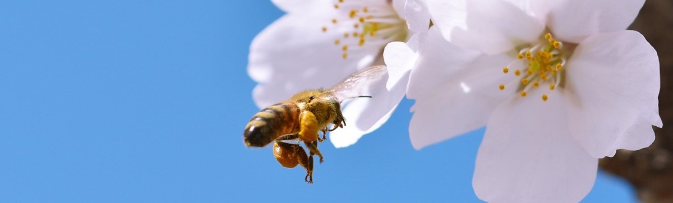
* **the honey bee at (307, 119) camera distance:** 132 millimetres
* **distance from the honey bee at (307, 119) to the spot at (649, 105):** 41 millimetres
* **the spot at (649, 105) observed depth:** 140 millimetres
